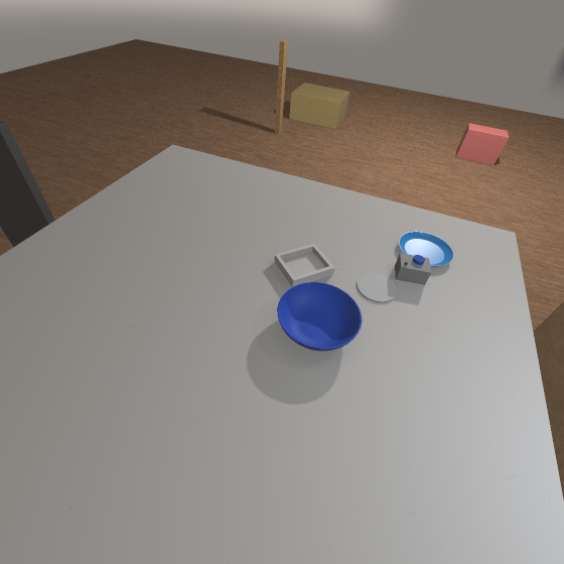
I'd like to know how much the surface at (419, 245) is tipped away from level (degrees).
0°
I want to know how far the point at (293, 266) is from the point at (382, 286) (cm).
20.7 centimetres
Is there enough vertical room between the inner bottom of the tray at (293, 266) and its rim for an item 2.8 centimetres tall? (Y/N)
N
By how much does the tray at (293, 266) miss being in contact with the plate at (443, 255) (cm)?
20.0 centimetres
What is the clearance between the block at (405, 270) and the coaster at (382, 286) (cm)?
1.4 centimetres
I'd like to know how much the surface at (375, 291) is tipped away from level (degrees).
0°
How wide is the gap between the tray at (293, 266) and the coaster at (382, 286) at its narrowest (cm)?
5.7 centimetres
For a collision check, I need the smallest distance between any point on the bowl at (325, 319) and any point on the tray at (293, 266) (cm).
3.7 centimetres
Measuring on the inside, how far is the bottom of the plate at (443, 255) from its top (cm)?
1.1 centimetres
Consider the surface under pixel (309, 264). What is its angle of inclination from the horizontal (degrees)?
0°
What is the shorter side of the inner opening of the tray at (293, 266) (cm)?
7.6 centimetres
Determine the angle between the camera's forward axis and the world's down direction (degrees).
44°
